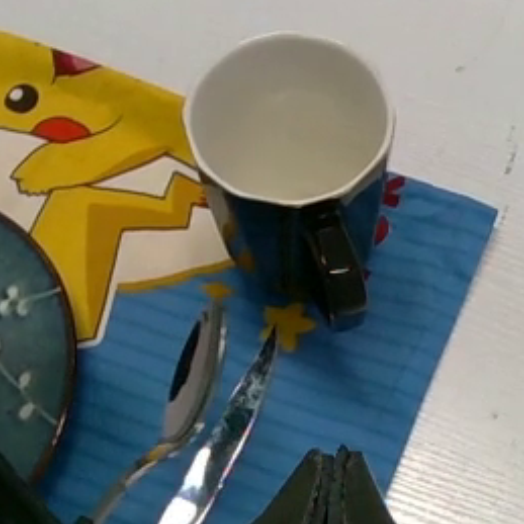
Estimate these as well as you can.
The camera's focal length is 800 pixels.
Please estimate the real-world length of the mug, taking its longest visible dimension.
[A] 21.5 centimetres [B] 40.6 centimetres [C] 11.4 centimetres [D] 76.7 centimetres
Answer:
[C] 11.4 centimetres
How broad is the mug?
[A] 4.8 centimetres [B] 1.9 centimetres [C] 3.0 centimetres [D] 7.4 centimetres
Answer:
[D] 7.4 centimetres
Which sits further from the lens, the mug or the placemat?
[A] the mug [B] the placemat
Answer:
[B] the placemat
